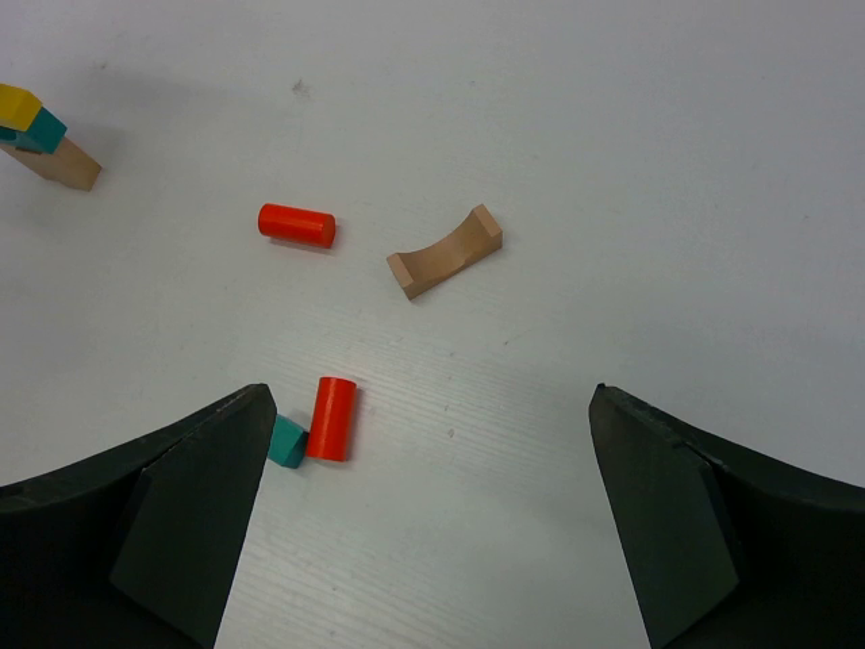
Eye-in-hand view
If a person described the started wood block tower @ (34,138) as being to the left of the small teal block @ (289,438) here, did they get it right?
yes
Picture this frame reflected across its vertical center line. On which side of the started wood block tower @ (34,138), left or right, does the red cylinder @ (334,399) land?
left
